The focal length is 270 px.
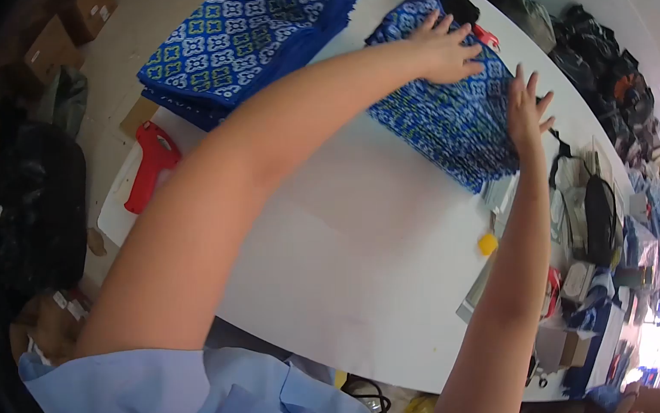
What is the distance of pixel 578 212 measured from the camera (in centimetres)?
45.3

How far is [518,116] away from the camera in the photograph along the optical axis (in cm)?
27.4

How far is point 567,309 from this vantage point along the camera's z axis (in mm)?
440

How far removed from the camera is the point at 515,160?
31.2 centimetres

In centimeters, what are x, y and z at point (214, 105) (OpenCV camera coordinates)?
(-11.0, -9.2, 21.8)

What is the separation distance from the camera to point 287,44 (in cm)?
25.3

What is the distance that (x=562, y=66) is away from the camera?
124.1cm

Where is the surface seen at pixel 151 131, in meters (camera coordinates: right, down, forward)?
(-0.268, -0.107, 0.315)

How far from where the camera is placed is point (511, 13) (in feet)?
3.413

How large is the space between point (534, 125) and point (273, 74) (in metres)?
0.340

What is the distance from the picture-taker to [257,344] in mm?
342

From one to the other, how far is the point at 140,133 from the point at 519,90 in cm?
56.2

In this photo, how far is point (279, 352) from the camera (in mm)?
350

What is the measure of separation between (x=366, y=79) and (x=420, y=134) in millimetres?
222

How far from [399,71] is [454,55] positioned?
0.104 metres

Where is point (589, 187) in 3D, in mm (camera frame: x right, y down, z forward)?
(687, -50, 448)
